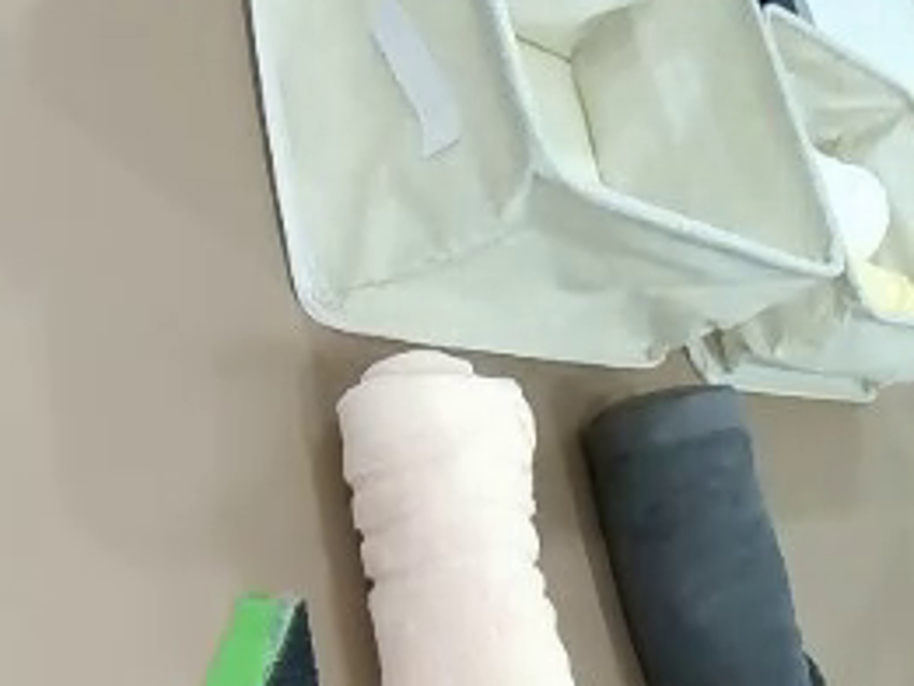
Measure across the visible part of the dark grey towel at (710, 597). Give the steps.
Actual size ~ 8.0 cm
Endpoints: (627, 622), (785, 575)
Size in the image = sqrt((785 - 627)**2 + (622 - 575)**2) = 165 px
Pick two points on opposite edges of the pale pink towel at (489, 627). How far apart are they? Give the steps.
Actual size ~ 6.5 cm
Endpoints: (381, 652), (551, 614)
Size in the image = sqrt((551 - 381)**2 + (652 - 614)**2) = 174 px
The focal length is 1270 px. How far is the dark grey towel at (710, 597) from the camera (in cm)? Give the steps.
Distance from the camera = focal length * actual size / size in the image = 1270 * 8.0 / 165 = 61.6 cm
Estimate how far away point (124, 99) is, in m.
0.472
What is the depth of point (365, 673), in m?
0.461
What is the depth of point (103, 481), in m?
0.397
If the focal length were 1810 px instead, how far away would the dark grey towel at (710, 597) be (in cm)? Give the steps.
Distance from the camera = focal length * actual size / size in the image = 1810 * 8.0 / 165 = 87.8 cm
